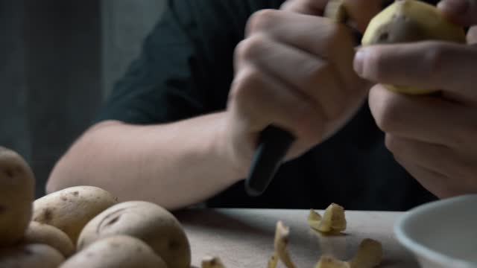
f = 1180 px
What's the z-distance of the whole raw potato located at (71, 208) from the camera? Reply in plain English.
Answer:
Roughly 959 millimeters from the viewpoint.
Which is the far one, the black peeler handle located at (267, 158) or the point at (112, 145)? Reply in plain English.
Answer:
The point at (112, 145).
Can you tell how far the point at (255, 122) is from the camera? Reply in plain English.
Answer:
About 1096 millimeters from the camera.
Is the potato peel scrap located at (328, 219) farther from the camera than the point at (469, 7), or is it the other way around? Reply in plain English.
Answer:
Probably the potato peel scrap located at (328, 219).
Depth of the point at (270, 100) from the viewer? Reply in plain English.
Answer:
1060 millimeters or so.
